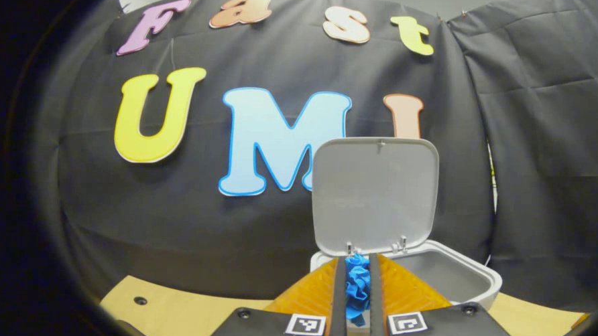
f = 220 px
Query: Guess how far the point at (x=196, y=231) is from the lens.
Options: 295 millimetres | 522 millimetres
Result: 522 millimetres
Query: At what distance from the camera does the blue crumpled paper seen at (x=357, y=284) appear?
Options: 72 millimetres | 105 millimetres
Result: 105 millimetres
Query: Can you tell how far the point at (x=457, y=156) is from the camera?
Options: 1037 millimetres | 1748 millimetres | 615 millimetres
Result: 615 millimetres
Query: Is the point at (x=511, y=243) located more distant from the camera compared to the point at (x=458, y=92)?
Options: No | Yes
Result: No
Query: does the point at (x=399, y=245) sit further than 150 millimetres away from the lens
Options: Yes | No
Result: Yes
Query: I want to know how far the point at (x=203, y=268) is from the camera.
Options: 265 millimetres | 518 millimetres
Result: 518 millimetres
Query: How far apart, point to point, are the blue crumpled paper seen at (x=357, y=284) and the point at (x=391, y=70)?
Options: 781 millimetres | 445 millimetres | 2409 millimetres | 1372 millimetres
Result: 781 millimetres
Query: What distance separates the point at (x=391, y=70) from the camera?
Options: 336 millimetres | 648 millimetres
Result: 648 millimetres
